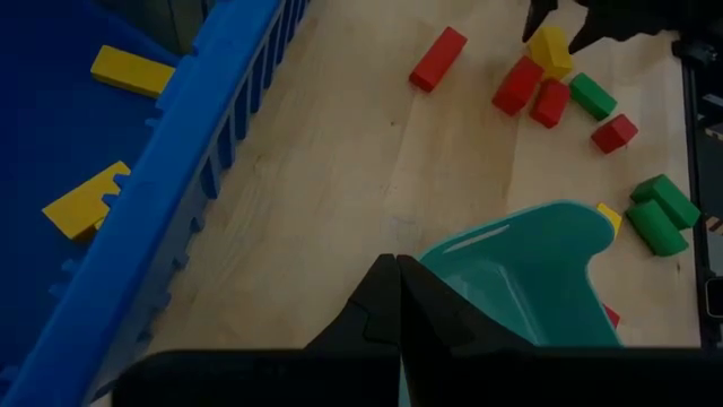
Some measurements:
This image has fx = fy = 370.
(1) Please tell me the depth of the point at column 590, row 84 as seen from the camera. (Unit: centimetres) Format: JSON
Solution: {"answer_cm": 46.0}
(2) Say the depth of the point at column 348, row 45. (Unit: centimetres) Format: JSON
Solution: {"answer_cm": 41.1}
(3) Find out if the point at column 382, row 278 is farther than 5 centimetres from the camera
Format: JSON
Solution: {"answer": true}
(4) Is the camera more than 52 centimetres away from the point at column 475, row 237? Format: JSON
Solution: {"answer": false}
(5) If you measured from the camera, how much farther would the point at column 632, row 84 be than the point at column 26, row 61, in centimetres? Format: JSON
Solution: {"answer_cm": 20.2}
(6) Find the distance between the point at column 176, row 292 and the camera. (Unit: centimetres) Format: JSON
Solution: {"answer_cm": 29.0}
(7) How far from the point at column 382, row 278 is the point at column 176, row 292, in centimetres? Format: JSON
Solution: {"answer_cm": 26.1}
